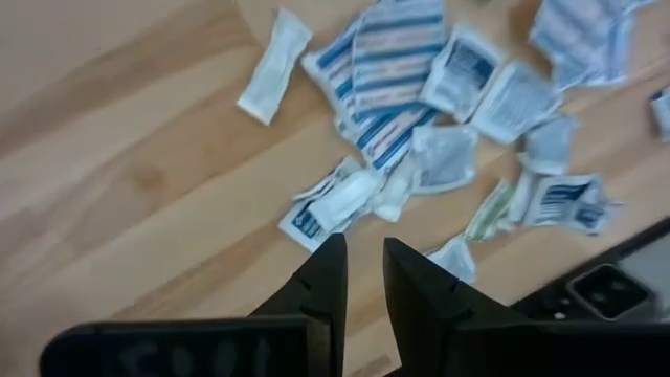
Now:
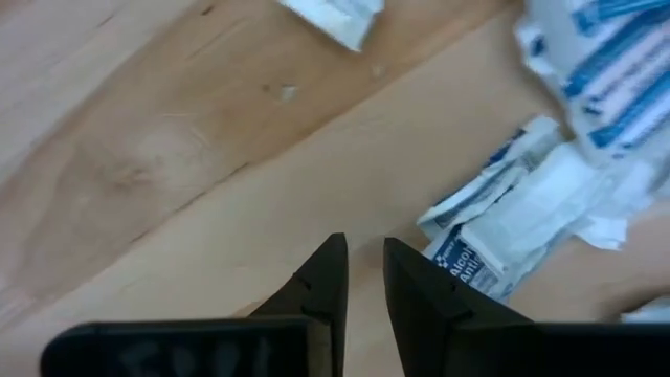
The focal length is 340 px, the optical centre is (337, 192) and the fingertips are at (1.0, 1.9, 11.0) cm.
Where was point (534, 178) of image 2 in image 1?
[344, 183]
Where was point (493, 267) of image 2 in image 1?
[326, 228]
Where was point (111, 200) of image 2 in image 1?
[136, 194]
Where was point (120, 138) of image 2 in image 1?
[153, 158]
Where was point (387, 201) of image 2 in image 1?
[279, 190]
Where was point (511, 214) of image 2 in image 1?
[333, 200]
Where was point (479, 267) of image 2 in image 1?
[318, 228]
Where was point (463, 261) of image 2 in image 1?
[309, 223]
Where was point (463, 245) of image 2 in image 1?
[310, 215]
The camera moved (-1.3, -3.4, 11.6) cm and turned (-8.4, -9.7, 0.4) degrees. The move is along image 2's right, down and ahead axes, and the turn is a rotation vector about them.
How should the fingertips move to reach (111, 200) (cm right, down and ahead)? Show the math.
Match in image 1: (136, 194)
Lens distortion: small
With the camera's turn undone = (136, 194) rotated by (8.4, 9.7, -0.4) degrees = (206, 147)
Shift in x = 206 - 111 = 95 px
Pixels from centre = 206 - 337 = -131 px
Depth = (focal length × move right - pixels from centre × move ahead) / shift = (340 × (-1.3) - (-131) × 11.6) / 95 = (-442 - (-1519.6)) / 95 = 1077.6 / 95 = 11.3 cm
Right of the camera = (x - centre x) × depth / focal length = (111 - 337) × 11.3 / 340 = -7.5 cm
Down from the camera = (y - centre y) × depth / focal length = (200 - 192) × 11.3 / 340 = 0.3 cm
From the fingertips = (right, down, depth) - fingertips = (-7.5, 0.3, 11.3) - (1.0, 1.9, 11.0) = (-8.5, -1.6, 0.3) cm
Would the fingertips close on that exact spot? no
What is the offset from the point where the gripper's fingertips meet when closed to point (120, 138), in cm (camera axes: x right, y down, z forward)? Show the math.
Match in image 1: (153, 158)
Lens distortion: small
With the camera's turn undone = (153, 158) rotated by (8.4, 9.7, -0.4) degrees = (218, 112)
Shift in x = 218 - 120 = 98 px
Pixels from centre = 218 - 337 = -119 px
Depth = (focal length × move right - pixels from centre × move ahead) / shift = (340 × (-1.3) - (-119) × 11.6) / 98 = (-442 - (-1380.4)) / 98 = 938.4 / 98 = 9.6 cm
Right of the camera = (x - centre x) × depth / focal length = (120 - 337) × 9.6 / 340 = -6.1 cm
Down from the camera = (y - centre y) × depth / focal length = (138 - 192) × 9.6 / 340 = -1.5 cm
From the fingertips = (right, down, depth) - fingertips = (-6.1, -1.5, 9.6) - (1.0, 1.9, 11.0) = (-7.1, -3.4, -1.4) cm
Would the fingertips close on that exact spot? no
